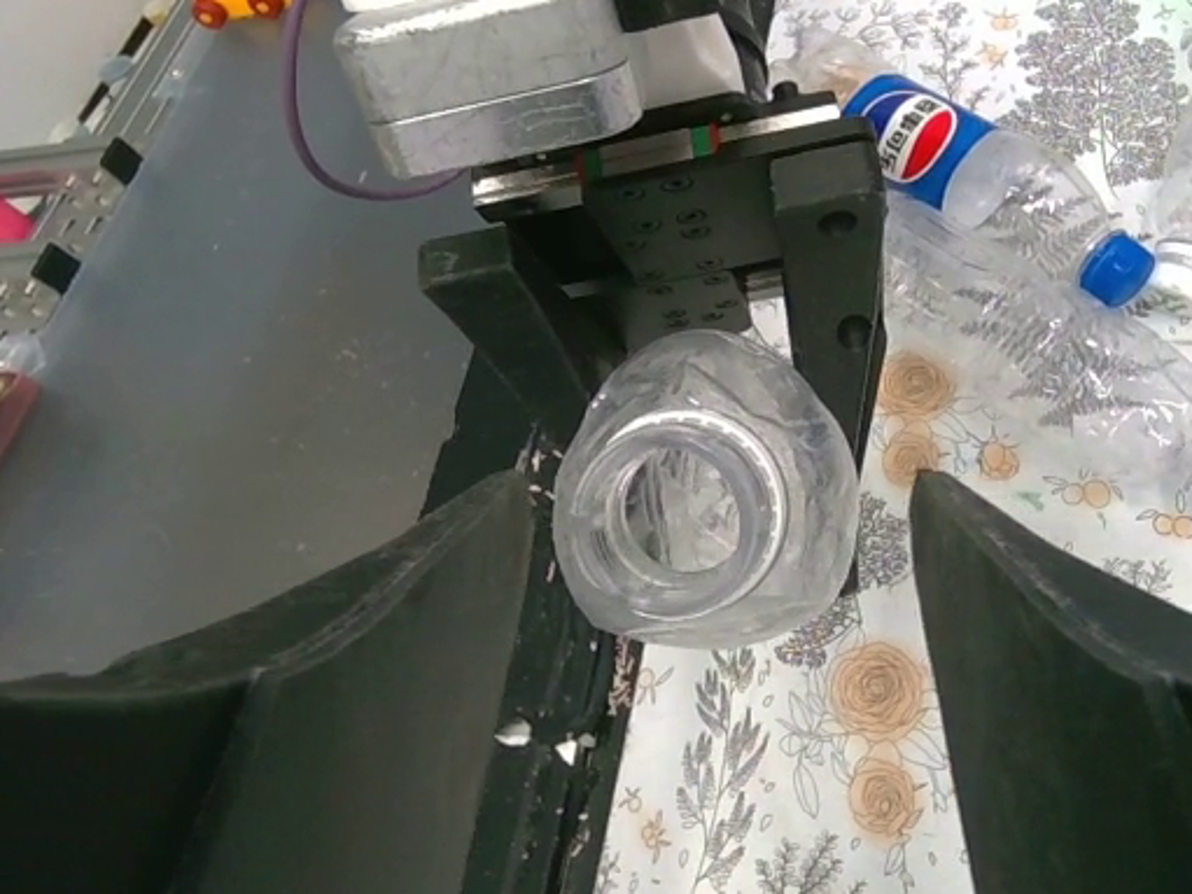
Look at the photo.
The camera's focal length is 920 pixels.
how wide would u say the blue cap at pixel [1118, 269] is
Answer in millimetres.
27

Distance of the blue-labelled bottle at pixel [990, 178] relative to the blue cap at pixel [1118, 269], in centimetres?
7.3

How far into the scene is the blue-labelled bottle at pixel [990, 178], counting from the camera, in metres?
0.433

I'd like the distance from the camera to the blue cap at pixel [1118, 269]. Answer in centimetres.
40.5

